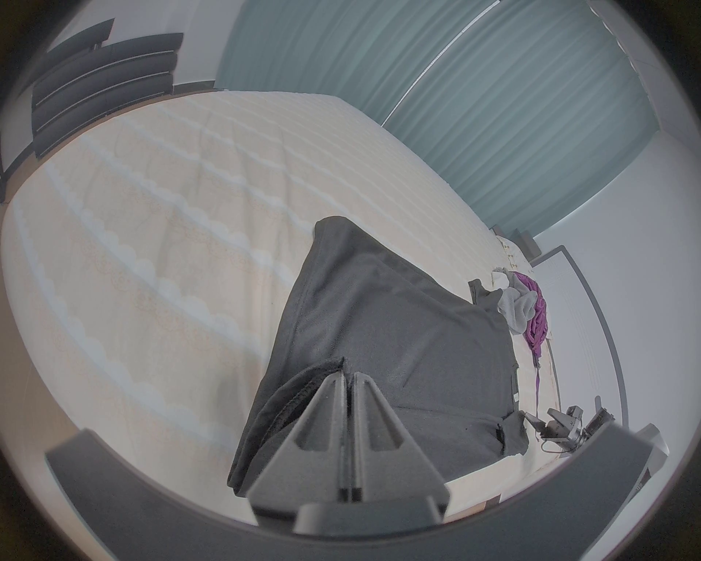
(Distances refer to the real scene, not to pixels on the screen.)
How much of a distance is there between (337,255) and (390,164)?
1.629 ft

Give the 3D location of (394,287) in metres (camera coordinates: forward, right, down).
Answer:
(0.255, 0.061, 0.010)

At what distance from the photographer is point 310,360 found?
0.151 m

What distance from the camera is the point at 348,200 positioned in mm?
308

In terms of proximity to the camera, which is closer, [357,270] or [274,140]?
[357,270]

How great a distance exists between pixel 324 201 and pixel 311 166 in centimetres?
9.4

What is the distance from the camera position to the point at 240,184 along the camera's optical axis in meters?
0.203

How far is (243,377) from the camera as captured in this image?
0.409 ft

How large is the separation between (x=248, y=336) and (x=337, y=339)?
81 millimetres

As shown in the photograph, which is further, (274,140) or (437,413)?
(274,140)

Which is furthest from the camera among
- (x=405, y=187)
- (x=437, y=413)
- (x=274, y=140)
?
(x=405, y=187)

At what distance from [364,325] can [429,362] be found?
113 millimetres

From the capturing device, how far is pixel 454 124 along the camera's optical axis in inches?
38.73

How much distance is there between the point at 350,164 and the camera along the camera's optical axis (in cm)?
39.0

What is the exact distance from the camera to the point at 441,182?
941 mm

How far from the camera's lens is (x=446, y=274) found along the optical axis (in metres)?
0.379

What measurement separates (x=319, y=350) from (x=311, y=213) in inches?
7.00

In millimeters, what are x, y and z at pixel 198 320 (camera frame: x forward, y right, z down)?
(124, -120, 32)

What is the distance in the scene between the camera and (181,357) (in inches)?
4.15

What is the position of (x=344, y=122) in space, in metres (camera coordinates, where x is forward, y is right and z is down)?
(0.578, -0.022, -0.588)

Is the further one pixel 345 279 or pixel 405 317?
pixel 405 317

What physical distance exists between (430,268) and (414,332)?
0.161 meters

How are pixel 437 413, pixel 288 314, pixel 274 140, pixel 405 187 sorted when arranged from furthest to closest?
pixel 405 187, pixel 274 140, pixel 437 413, pixel 288 314
